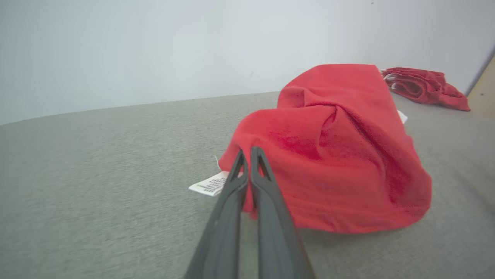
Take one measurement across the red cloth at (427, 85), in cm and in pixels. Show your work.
True size ≈ 7.3 cm
Edges: (424, 103), (430, 70)
Size in the image = sqrt((430 - 424)^2 + (103 - 70)^2) = 34 px
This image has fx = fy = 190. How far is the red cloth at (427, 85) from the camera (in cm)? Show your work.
Depth = focal length * true size / size in the image = 190 * 7.3 / 34 = 40.8 cm
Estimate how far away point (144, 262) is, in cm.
14.0
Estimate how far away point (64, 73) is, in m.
0.43
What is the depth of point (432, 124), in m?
0.32
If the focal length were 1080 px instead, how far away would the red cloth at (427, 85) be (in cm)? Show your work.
Depth = focal length * true size / size in the image = 1080 * 7.3 / 34 = 231.9 cm
